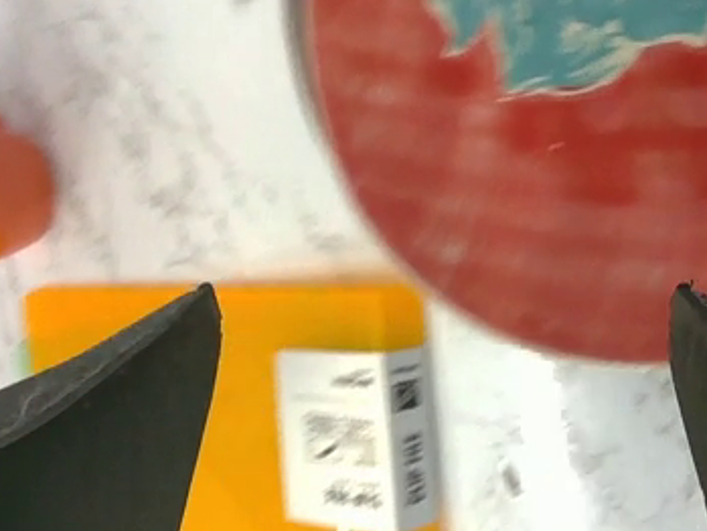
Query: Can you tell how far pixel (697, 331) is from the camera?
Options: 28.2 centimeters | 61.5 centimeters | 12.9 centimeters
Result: 12.9 centimeters
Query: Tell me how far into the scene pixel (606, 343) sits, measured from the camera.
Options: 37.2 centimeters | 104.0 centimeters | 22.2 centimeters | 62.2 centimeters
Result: 22.2 centimeters
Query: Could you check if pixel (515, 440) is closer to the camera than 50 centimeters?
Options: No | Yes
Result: Yes
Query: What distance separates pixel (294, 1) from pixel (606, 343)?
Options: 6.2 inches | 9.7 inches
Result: 6.2 inches
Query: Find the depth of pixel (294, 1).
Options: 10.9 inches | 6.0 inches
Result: 10.9 inches
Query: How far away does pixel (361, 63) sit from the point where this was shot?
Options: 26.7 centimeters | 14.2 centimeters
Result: 26.7 centimeters
